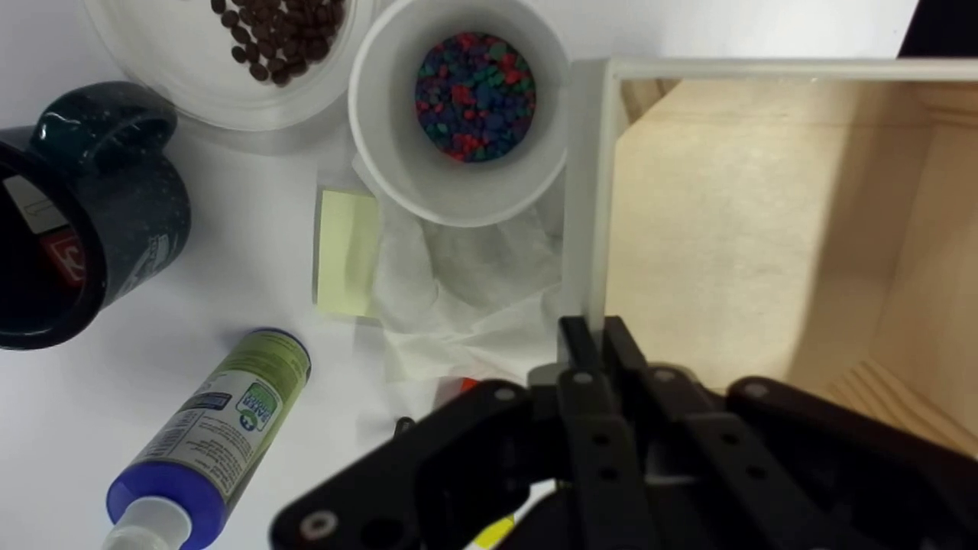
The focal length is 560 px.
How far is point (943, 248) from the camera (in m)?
0.20
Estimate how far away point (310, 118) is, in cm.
30.8
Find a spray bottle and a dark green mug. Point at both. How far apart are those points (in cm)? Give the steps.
Spray bottle: pixel (218, 431), depth ≈ 26.2 cm
Dark green mug: pixel (149, 213), depth ≈ 28.7 cm
Difference in the image plane ≈ 11.5 cm
Depth difference = 28.7 − 26.2 = 2.5 cm
Distance = √(difference in the image plane² + depth difference²) = √(11.5² + 2.5²) = 11.8 cm
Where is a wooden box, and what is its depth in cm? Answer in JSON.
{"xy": [710, 245], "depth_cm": 21.6}
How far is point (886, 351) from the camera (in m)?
0.23
